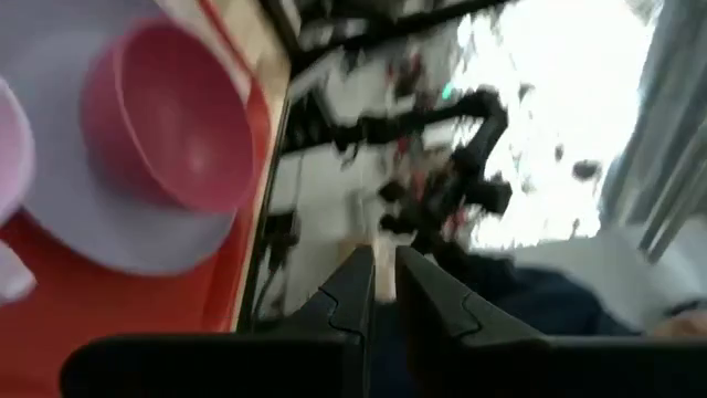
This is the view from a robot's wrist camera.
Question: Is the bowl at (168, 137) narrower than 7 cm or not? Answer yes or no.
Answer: No

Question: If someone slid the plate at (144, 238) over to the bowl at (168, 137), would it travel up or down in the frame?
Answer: up

